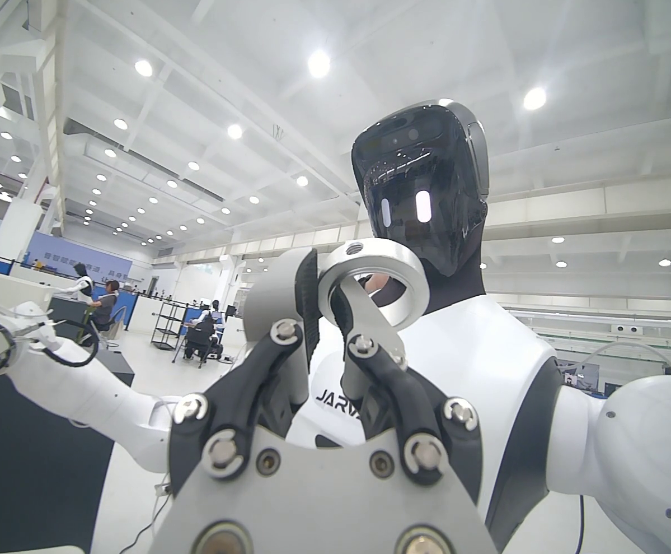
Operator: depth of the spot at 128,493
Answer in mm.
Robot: 1480mm
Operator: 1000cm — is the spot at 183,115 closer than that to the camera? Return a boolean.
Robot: true
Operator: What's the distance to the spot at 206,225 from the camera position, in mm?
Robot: 7595mm
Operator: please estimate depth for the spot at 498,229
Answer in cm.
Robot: 551.2cm
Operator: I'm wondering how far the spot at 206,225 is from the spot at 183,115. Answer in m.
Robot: 3.379m
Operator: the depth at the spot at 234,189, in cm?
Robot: 643.6cm
